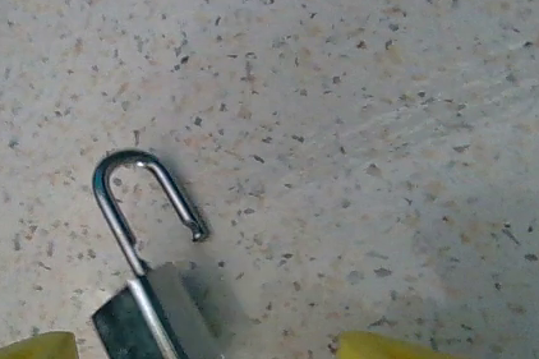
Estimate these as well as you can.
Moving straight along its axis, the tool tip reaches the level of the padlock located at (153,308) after 1.1 inches.
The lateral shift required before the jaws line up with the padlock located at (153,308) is 0.5 inches left.
